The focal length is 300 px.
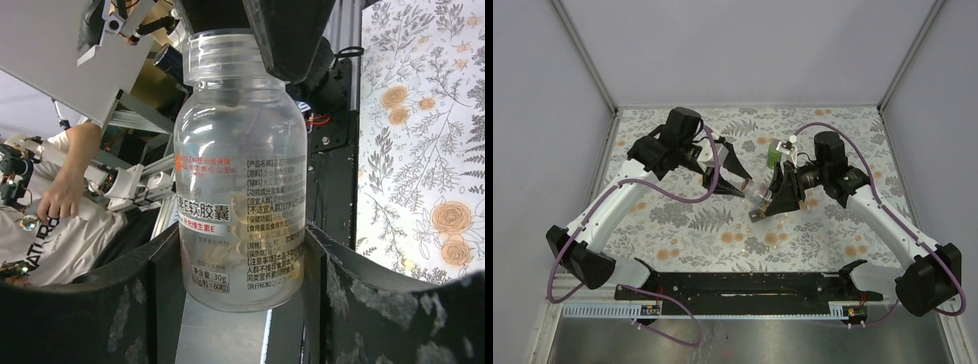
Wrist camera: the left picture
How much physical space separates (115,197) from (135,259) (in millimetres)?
1007

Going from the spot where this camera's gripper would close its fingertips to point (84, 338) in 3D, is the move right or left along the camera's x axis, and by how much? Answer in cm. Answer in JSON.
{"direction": "left", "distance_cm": 2.9}

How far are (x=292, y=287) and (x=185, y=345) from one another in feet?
1.734

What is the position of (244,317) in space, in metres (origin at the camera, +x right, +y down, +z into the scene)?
(-0.002, 0.216, 0.484)

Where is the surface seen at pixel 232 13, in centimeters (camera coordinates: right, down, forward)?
(-0.6, -7.3, 12.6)

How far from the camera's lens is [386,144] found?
0.439m

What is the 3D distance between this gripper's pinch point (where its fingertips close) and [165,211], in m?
0.727

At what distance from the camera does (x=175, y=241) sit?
111 millimetres

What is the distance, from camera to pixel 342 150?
1.601 feet

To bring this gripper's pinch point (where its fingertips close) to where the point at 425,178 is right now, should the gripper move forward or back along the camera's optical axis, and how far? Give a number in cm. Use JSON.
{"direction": "forward", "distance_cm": 23.0}

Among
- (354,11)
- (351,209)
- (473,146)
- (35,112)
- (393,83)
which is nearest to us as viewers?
(473,146)

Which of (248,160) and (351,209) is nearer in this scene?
(248,160)

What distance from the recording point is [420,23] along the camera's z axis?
1.606 ft

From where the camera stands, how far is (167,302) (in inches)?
3.95

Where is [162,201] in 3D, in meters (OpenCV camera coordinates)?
(-0.246, 0.048, 0.880)

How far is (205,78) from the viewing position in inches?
3.56

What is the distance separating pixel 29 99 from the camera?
213.2 cm

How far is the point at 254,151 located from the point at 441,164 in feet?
1.229

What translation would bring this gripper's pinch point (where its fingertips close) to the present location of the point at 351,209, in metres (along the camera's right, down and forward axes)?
(0.157, 0.016, 0.285)

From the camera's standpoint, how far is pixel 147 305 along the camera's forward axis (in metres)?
0.081

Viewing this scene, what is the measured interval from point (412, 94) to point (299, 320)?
0.374 m

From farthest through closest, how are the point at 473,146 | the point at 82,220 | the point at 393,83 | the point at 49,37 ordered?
the point at 49,37
the point at 82,220
the point at 393,83
the point at 473,146

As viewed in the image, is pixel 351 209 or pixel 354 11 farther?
pixel 354 11

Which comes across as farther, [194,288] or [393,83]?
[393,83]

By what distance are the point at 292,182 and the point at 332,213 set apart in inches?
14.73

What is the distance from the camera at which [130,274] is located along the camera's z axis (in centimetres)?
7.7

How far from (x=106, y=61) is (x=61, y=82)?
0.343 metres
